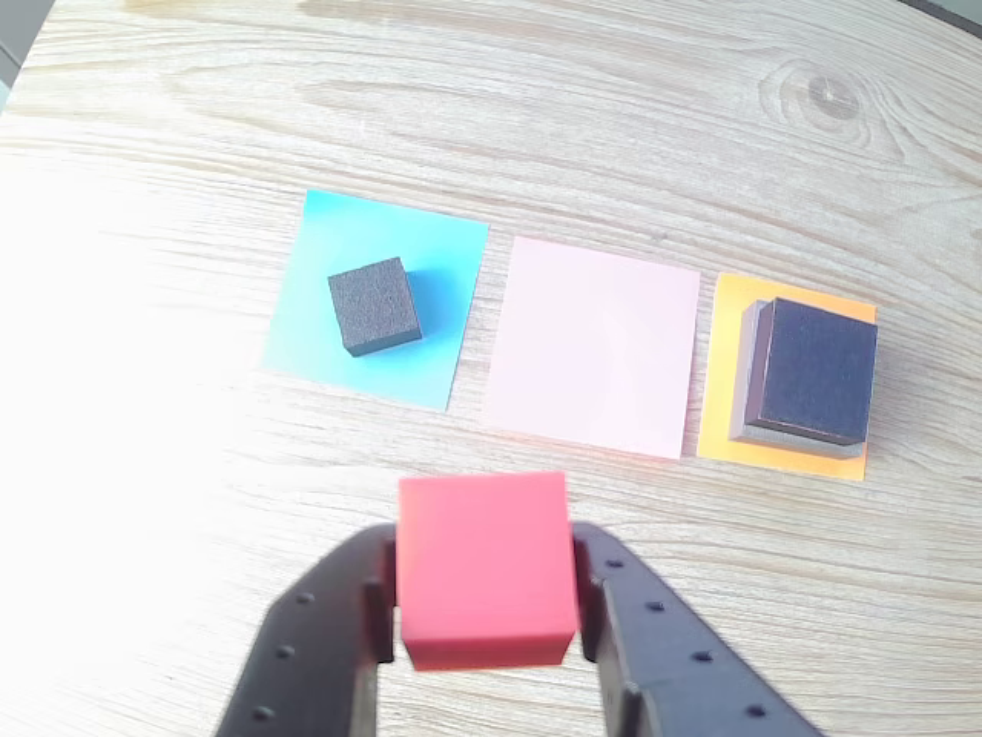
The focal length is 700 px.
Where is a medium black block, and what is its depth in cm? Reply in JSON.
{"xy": [813, 369], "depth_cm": 30.6}
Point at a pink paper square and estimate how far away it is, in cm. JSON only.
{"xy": [591, 346], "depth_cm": 36.2}
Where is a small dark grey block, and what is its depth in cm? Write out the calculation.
Location: (375, 304)
Edge pixels: (364, 267), (385, 348)
Size in pixels = sqrt((385 - 364)**2 + (348 - 267)**2) = 84 px
True size ~ 4.3 cm
Depth = focal length * true size / size in pixels = 700 * 4.3 / 84 = 35.8 cm
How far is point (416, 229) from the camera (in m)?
0.375
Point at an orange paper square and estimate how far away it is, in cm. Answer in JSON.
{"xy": [714, 369], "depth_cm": 35.8}
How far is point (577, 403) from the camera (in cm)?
35.5
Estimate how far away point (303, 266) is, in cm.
37.0
